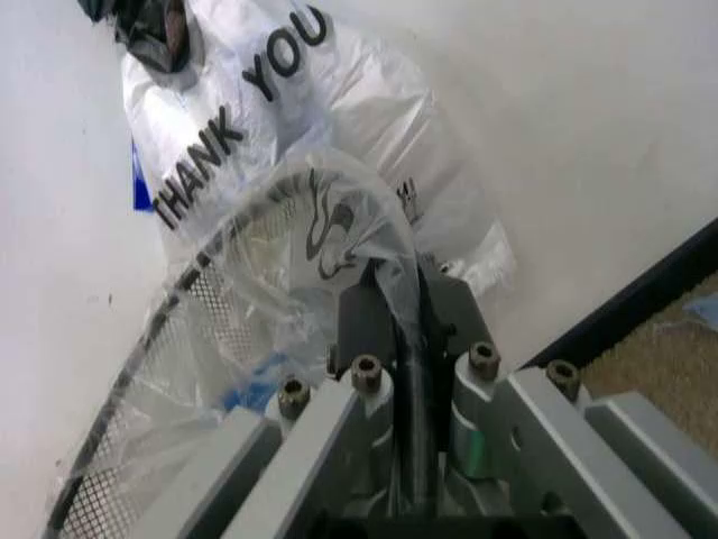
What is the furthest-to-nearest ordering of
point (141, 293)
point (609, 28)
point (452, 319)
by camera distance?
point (141, 293) → point (609, 28) → point (452, 319)

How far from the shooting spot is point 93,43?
340 millimetres

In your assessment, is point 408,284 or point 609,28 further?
point 609,28

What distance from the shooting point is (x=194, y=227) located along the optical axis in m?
0.37

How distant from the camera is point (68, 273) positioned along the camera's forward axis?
0.42 m

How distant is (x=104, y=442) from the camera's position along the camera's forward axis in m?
0.19

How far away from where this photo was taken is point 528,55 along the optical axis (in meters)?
0.36

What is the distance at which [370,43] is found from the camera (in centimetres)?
31.7

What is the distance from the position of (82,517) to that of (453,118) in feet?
1.21

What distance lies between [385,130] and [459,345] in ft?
0.84

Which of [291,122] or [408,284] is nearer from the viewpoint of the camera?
[408,284]

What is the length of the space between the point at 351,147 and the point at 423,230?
92mm

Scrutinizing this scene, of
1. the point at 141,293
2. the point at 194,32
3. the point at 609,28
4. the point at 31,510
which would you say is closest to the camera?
the point at 194,32

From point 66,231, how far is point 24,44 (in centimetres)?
14.2

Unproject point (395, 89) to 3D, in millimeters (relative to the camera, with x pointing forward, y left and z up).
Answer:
(320, -35, 121)

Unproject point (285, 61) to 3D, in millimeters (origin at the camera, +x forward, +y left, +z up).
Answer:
(309, 59, 135)

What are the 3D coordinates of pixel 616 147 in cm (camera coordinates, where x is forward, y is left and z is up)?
(39.1, -28.2, 10.1)

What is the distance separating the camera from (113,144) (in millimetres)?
372

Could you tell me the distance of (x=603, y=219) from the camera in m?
0.42

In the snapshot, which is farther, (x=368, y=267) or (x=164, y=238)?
(x=164, y=238)

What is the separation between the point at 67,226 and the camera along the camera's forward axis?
40.3 centimetres

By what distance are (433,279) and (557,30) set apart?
338mm

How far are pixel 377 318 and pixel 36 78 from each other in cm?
42.4
